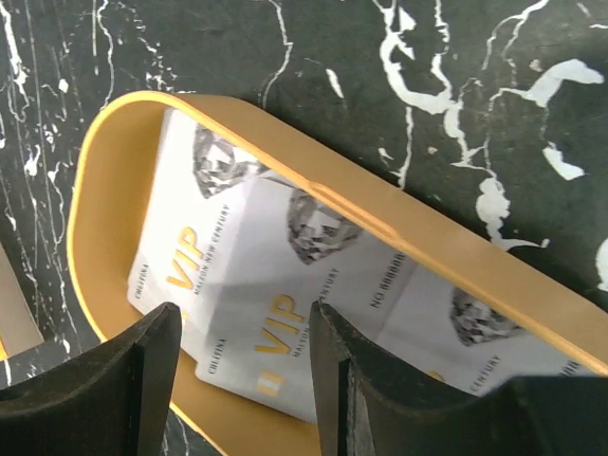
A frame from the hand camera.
Looking at this frame, how far are the fingertips from the tan oval tray @ (266,441)?
Approx. 5.2 cm.
